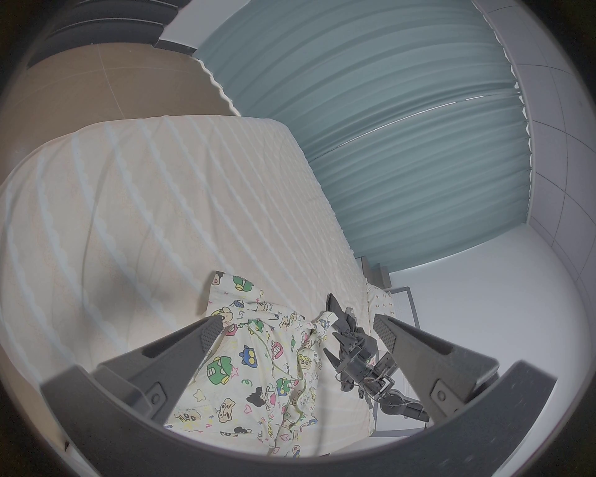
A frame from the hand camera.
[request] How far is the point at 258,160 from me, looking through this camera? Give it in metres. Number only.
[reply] 0.56
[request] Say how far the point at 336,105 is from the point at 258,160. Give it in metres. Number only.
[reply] 1.01
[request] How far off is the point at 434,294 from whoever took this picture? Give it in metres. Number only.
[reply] 1.35
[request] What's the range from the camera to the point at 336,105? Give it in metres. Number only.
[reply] 1.03
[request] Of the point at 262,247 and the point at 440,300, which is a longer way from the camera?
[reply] point at 440,300
